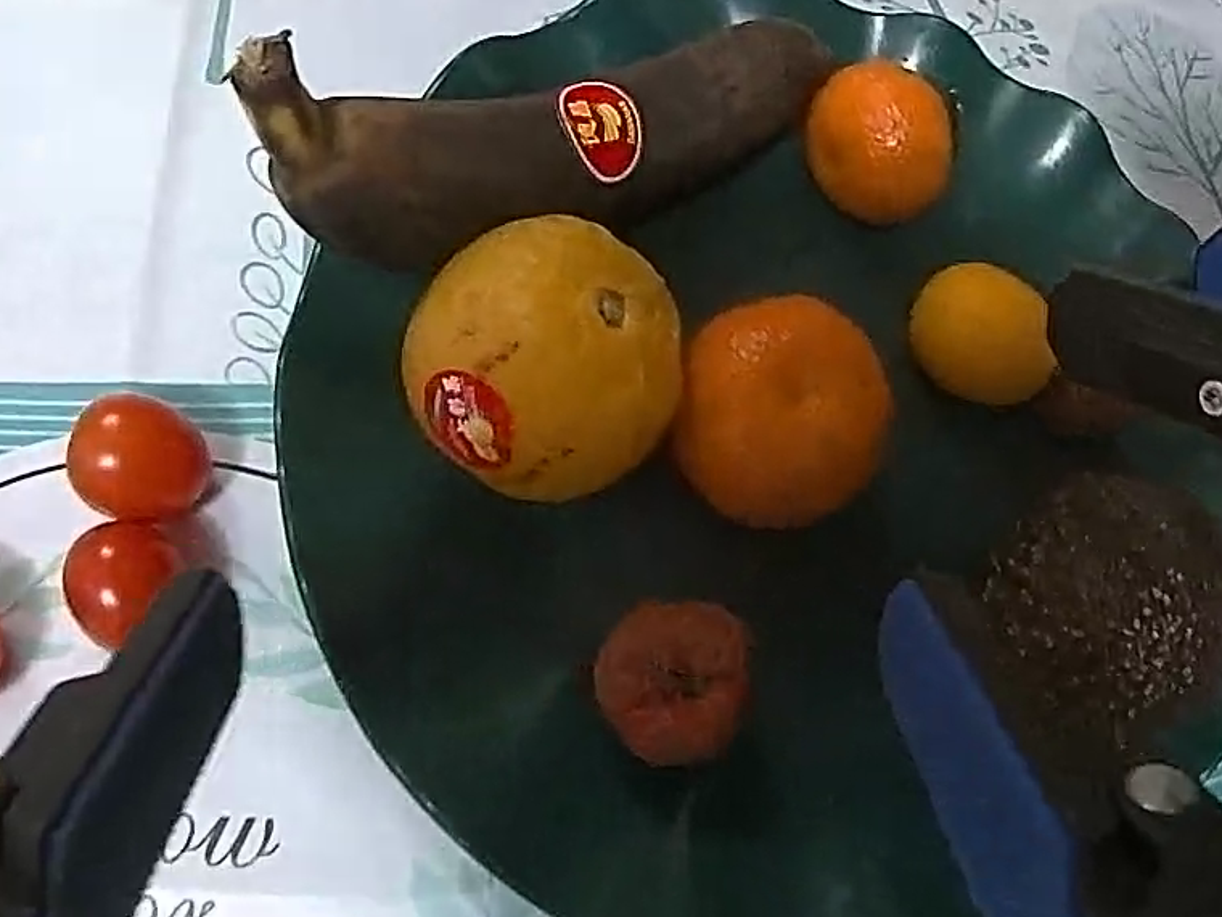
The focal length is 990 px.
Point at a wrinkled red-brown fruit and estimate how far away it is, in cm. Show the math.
Location: (668, 678)
Opposite edges: (594, 684), (750, 684)
Size in pixels = 750 − 594 = 156 px
True size ≈ 2.8 cm
Distance from the camera = focal length × true size ÷ size in pixels = 990 × 2.8 ÷ 156 = 17.8 cm
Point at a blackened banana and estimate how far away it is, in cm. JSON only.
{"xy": [494, 166], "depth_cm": 19.2}
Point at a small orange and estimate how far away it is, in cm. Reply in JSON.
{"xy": [981, 327], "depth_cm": 20.7}
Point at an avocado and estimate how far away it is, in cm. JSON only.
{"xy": [1105, 633], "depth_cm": 15.2}
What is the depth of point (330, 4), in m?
0.268
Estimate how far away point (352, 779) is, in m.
0.181
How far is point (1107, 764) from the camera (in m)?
0.076
